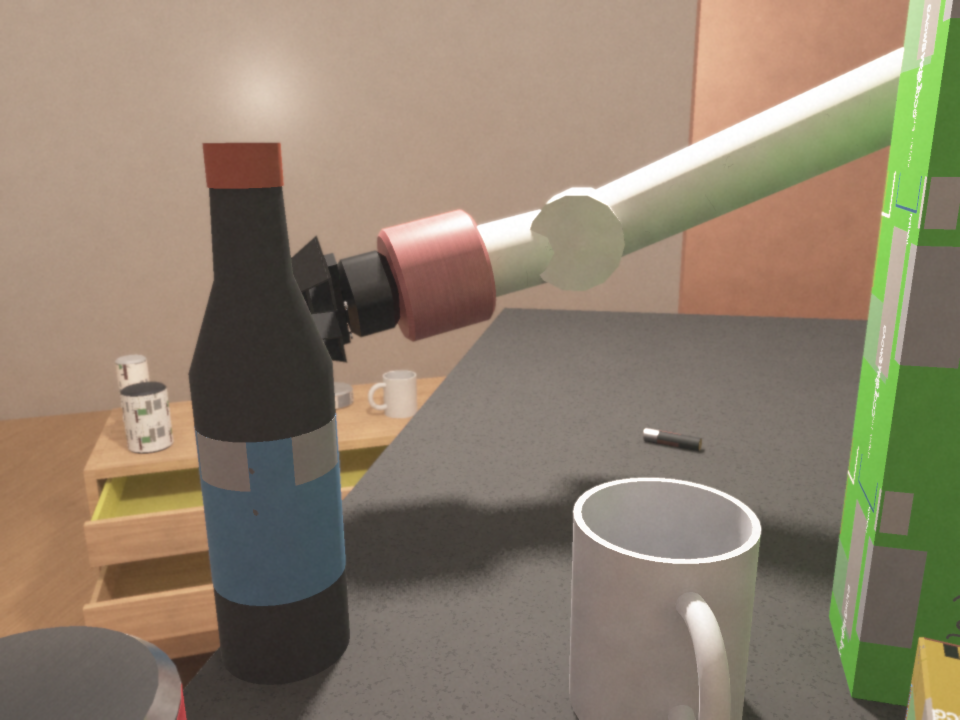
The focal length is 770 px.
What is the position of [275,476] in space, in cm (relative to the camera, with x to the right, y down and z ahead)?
(-8.4, 4.8, 31.5)

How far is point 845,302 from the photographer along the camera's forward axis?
70.51 inches

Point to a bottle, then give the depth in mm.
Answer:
(266, 436), 310 mm

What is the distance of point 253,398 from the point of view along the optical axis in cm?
30.5

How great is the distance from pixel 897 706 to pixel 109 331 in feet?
9.876

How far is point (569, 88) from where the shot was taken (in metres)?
3.151

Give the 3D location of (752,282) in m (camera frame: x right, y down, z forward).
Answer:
(0.644, -0.183, 1.821)

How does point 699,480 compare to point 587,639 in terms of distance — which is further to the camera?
point 699,480

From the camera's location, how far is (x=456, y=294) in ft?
1.477

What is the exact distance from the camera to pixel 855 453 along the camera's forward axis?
13.80 inches

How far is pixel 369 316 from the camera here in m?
0.455

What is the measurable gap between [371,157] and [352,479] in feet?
6.155

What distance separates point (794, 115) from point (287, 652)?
14.78 inches

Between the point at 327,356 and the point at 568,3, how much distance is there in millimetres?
3102

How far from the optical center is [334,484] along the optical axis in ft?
1.115

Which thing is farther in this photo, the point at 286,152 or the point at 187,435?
the point at 286,152

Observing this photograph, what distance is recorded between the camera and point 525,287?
48.8cm

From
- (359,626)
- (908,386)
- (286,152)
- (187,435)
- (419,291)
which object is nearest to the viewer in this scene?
(908,386)
